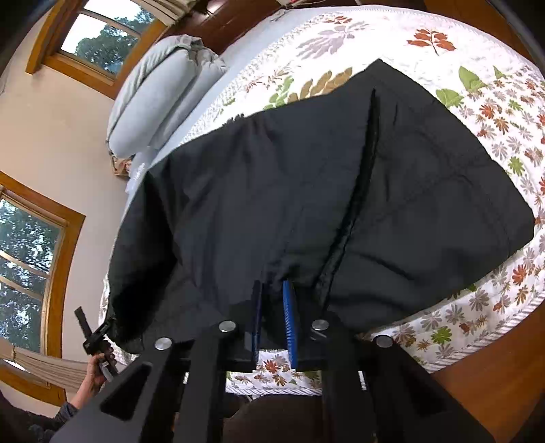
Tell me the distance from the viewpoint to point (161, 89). 2.5ft
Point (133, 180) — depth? 3.7ft
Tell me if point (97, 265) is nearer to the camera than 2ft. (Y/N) N
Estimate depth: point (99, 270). 4.6ft
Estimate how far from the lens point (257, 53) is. 1.8ft
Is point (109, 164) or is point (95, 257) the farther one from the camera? point (109, 164)
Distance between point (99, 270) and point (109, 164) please 4.2ft
